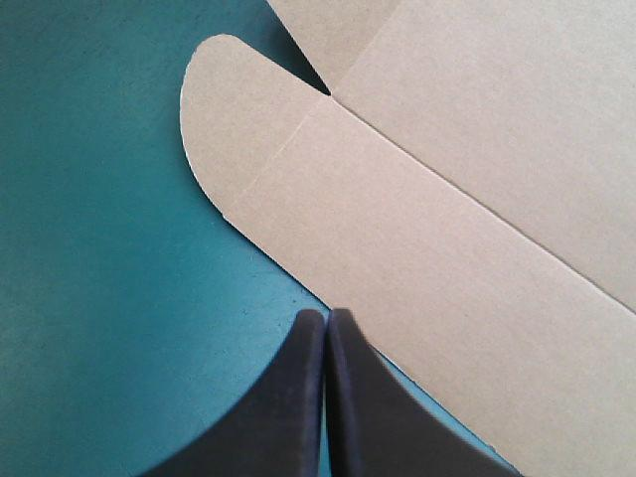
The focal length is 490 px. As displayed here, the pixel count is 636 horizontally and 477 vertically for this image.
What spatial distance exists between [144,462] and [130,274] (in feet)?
0.323

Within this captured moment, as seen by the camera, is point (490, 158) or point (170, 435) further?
point (490, 158)

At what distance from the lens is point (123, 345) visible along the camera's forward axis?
26.8 cm

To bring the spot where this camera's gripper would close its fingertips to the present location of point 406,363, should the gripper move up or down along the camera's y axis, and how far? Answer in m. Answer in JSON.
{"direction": "down", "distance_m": 0.048}

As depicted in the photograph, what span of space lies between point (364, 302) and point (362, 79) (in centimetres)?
15.8

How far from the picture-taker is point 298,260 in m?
0.289

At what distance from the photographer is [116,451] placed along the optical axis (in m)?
0.247

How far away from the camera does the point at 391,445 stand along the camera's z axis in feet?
0.217

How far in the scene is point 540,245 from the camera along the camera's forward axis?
0.968ft

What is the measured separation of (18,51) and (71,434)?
0.258m

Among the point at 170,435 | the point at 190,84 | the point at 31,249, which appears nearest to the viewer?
the point at 170,435

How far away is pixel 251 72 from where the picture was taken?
342 mm

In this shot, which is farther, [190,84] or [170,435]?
[190,84]

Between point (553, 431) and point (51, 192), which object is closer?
point (553, 431)

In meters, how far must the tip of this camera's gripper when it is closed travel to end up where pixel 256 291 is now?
0.163

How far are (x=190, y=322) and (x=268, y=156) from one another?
4.47 inches

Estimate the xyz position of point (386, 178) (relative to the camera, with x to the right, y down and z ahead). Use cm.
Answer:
(4.4, -2.3, 31.3)

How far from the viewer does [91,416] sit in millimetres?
253

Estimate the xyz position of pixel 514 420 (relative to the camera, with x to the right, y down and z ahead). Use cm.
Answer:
(10.2, 10.7, 25.8)

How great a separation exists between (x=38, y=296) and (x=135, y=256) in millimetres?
56

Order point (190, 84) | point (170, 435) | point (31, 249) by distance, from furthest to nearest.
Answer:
point (190, 84) > point (31, 249) > point (170, 435)

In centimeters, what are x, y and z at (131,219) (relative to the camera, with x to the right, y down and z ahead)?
(-11.2, 0.2, 29.7)

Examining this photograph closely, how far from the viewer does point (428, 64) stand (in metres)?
0.349

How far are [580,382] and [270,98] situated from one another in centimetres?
25.1

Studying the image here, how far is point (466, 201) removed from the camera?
1.007 feet

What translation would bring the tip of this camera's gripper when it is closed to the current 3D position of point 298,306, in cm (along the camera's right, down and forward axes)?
(-1.2, 2.0, 15.6)

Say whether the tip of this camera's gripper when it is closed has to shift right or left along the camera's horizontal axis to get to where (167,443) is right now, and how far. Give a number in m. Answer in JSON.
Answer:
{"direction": "left", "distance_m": 0.077}
